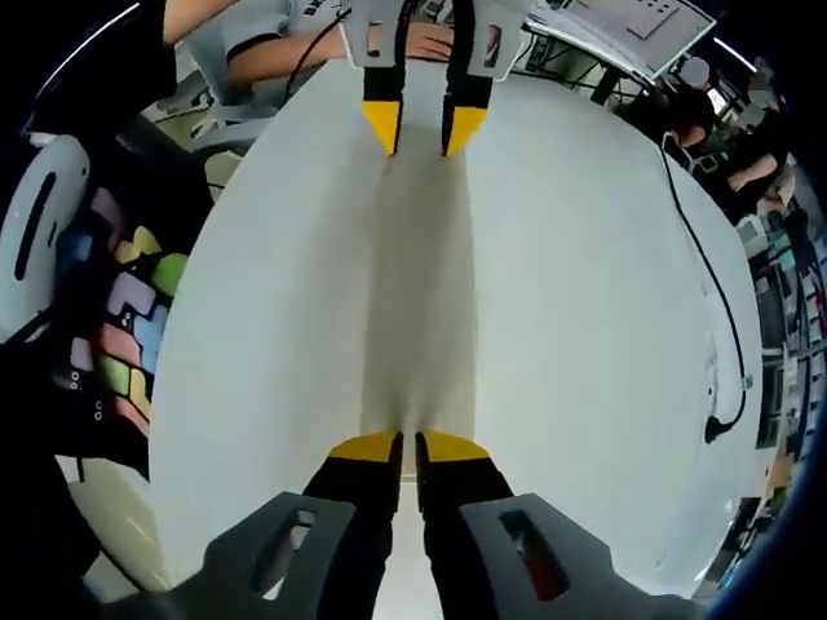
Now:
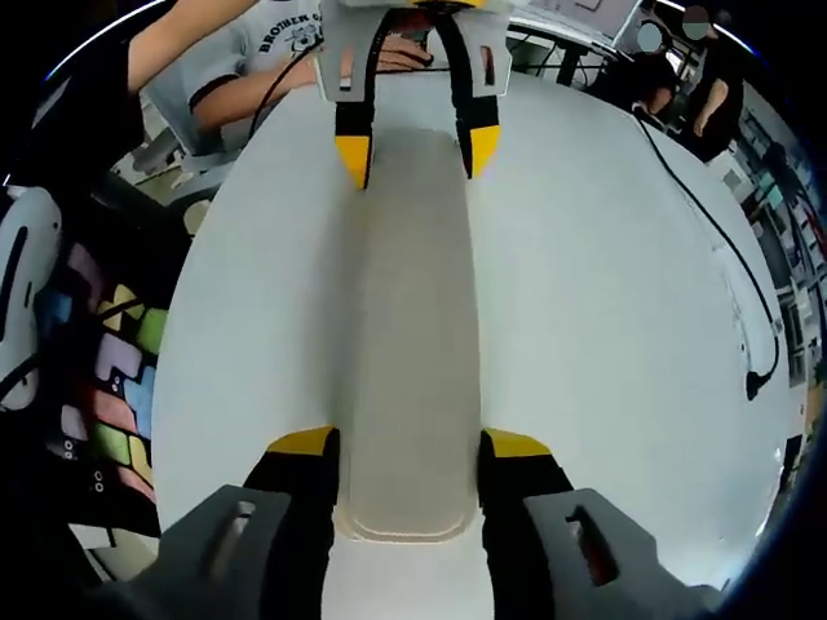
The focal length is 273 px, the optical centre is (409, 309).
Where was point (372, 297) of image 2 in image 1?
[380, 271]
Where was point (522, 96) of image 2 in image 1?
[551, 104]
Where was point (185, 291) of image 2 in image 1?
[207, 239]
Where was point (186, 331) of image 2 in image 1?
[205, 276]
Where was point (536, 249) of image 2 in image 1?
[528, 253]
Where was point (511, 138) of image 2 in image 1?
[528, 142]
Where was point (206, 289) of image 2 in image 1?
[228, 240]
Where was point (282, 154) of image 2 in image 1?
[314, 123]
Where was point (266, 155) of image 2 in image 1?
[298, 122]
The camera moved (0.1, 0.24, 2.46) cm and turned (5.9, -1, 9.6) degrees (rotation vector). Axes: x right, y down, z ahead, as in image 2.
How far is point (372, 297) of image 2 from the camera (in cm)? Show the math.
Same point in image 1: (380, 271)
Lens distortion: small
With the camera's turn undone = (380, 271) rotated by (-5.9, 1, -9.6) degrees = (381, 304)
Shift in x = 381 - 372 = 9 px, too small to triangulate
Depth ≈ 11.1 cm
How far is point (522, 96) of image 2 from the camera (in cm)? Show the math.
Same point in image 1: (551, 104)
Lens distortion: too large to triangulate
Depth ≈ 25.8 cm
